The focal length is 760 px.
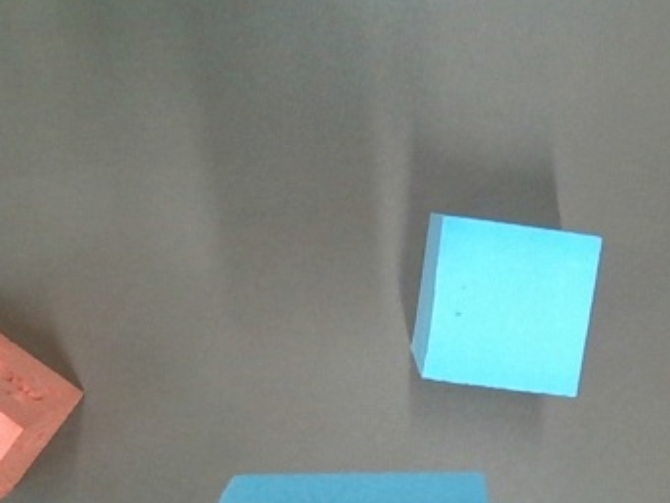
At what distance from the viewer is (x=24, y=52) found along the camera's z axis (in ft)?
1.12

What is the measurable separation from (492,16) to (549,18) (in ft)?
0.08

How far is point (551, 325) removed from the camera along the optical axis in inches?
10.95

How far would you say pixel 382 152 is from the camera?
0.34 meters

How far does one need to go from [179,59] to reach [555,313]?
0.19 m

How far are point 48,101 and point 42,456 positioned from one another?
158mm

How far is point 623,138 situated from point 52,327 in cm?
26.6

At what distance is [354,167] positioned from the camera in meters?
0.34

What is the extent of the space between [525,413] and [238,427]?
132 mm

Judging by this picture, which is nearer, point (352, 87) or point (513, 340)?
point (513, 340)

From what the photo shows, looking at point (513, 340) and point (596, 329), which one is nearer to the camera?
point (513, 340)

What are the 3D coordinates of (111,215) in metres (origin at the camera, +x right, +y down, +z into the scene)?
(-0.097, -0.015, 0.343)

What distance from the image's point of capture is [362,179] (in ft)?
1.11

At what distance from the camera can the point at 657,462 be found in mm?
338

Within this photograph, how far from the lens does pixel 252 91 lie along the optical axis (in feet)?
1.11

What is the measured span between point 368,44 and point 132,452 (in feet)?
0.69

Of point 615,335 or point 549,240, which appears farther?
point 615,335

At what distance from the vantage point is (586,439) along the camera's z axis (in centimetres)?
33.9

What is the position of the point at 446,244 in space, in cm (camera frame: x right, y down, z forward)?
(4.1, -0.2, 27.8)

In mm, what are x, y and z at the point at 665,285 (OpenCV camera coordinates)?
(150, 15, 334)

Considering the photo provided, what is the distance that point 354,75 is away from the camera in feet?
1.10
